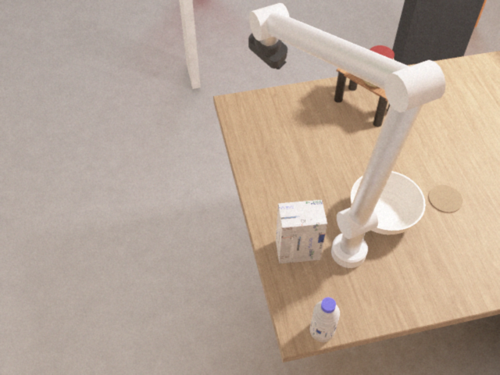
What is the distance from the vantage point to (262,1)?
125.50 inches

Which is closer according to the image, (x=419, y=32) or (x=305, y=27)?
(x=305, y=27)

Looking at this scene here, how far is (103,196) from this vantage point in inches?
94.18

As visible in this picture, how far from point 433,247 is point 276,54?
61.0cm

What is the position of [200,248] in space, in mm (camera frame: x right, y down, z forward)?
(-193, 235, 2244)

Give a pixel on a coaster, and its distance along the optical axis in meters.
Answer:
(445, 198), 1.515 meters

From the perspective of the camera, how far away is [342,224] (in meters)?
1.298

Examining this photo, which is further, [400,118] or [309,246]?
[309,246]

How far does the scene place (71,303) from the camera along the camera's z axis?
210.3 cm

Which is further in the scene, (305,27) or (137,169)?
(137,169)

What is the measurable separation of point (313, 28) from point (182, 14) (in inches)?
61.09

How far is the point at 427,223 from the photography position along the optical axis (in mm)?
1473

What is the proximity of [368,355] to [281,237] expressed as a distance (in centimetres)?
89.1

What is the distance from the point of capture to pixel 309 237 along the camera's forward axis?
1.318 metres

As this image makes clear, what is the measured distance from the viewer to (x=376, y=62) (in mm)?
963

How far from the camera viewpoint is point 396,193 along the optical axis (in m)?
1.502

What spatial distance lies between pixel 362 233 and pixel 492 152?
57.3 centimetres

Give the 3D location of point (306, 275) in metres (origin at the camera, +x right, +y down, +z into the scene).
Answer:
(0.136, 0.211, 1.384)

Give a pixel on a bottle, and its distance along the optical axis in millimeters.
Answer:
(324, 319), 1206 millimeters
